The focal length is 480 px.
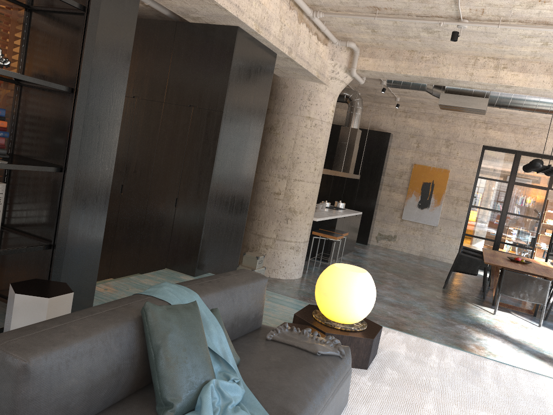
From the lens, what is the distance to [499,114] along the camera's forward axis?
36.8 ft

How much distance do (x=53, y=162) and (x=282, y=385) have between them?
2.18m

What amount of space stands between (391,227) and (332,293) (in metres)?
9.83

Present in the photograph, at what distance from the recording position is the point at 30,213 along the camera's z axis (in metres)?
3.32

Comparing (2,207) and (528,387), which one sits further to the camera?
(528,387)

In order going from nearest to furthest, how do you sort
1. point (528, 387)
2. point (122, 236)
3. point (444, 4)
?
point (528, 387)
point (444, 4)
point (122, 236)

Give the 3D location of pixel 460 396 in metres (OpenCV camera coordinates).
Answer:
(1.25, 1.29, 3.25)

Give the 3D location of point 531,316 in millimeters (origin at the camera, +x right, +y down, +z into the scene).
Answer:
(4322, 1847, 8130)

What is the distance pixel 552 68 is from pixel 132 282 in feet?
18.6

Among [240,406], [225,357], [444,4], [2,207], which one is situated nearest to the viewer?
[240,406]

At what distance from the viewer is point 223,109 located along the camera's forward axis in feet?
15.8

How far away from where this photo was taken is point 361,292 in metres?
3.45

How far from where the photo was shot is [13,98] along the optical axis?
331 centimetres

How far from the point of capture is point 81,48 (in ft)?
9.90

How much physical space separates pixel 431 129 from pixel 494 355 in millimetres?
7867

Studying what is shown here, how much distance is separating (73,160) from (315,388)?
2085mm

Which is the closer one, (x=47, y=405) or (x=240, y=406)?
(x=47, y=405)

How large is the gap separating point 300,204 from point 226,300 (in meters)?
5.02

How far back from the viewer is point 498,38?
219 inches

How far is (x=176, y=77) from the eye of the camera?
500 cm

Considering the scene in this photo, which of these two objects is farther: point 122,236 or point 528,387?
point 122,236

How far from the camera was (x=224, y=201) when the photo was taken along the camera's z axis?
5.23 m

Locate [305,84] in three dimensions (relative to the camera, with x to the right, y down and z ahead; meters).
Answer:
(0.44, -1.83, 7.09)
